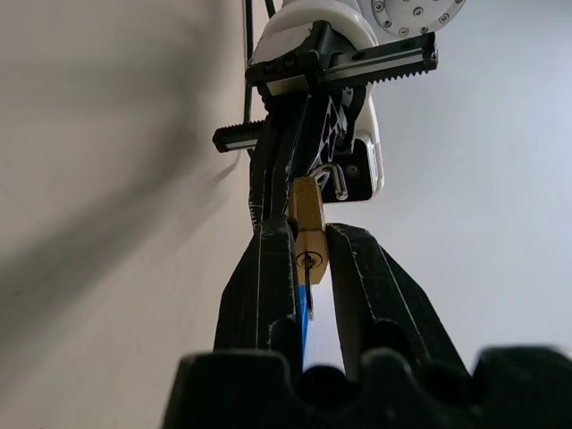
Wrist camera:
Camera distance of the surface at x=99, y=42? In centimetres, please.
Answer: Looks like 13.2 centimetres.
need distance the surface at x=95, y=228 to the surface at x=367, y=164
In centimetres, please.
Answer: Straight line: 14.2 centimetres.
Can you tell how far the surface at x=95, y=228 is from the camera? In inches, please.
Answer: The surface at x=95, y=228 sits about 5.5 inches away.
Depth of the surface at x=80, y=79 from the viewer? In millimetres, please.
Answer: About 123 millimetres from the camera.
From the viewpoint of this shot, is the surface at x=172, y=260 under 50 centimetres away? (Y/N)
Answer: Y.
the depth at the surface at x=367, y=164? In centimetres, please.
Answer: About 20.1 centimetres from the camera.
